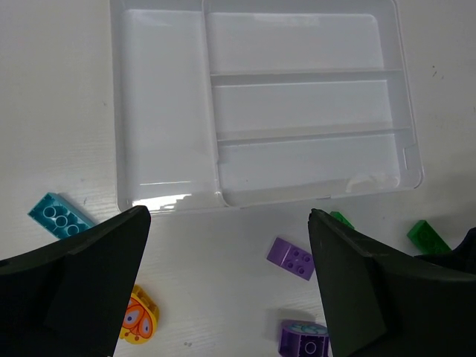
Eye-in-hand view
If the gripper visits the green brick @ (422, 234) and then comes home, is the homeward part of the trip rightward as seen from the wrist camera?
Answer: No.
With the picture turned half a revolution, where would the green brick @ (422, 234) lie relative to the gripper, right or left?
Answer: Left.
